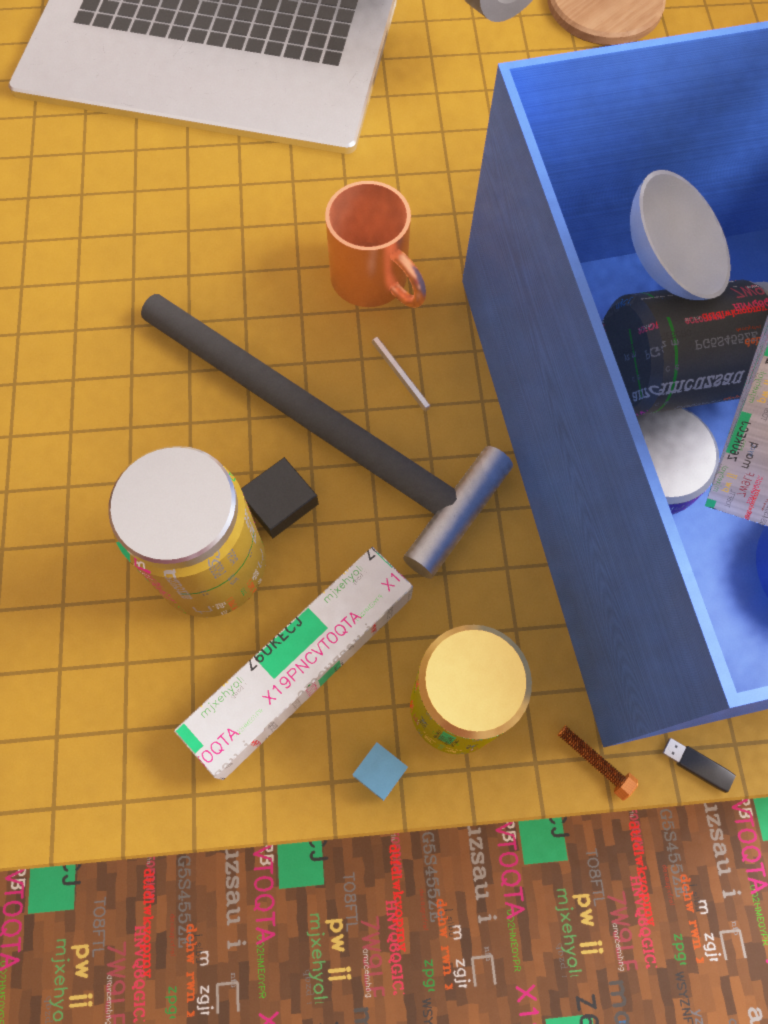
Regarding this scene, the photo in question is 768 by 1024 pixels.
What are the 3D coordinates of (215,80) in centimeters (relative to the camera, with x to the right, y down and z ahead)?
(-15.9, -40.6, 77.8)

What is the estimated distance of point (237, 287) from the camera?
2.337 feet

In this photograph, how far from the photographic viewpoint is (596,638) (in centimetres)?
54.8

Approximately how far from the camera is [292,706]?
1.857 ft

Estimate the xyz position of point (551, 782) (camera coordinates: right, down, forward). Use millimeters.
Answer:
(116, 188, 574)

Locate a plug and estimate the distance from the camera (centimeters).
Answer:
(699, 765), 57.1 centimeters

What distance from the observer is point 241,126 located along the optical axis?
0.759 meters

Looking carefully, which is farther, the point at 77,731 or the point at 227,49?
the point at 227,49

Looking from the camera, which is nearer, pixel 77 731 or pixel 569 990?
pixel 77 731

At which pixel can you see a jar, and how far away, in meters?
[686,345], 0.565 meters

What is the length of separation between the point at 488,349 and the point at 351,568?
222 millimetres

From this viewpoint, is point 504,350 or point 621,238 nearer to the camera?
point 504,350

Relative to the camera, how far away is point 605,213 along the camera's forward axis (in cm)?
66.5

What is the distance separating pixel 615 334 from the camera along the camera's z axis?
1.993 ft

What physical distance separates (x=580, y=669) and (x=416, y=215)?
42.1 centimetres

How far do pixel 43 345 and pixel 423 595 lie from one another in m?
0.379

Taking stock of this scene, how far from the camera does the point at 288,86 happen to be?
77.7 centimetres

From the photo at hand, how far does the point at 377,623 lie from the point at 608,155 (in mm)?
378

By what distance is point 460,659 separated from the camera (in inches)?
18.91
